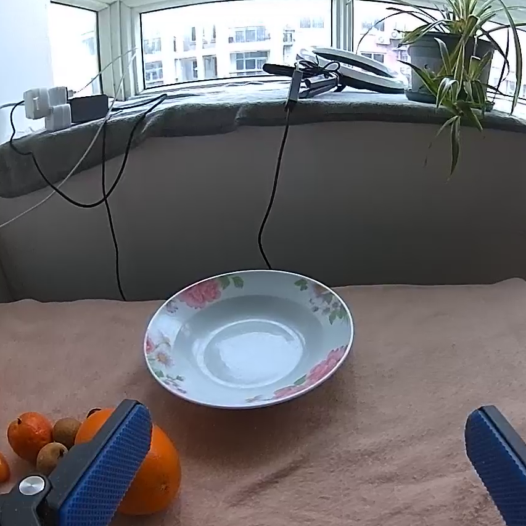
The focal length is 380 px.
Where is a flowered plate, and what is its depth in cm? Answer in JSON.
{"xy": [246, 338], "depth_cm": 34.4}
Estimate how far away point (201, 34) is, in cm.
99.8
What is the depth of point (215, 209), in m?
0.497
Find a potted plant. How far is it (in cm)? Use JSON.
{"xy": [465, 21], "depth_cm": 39.6}
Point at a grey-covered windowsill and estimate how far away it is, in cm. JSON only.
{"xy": [195, 110], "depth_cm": 43.0}
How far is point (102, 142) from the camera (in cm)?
43.0
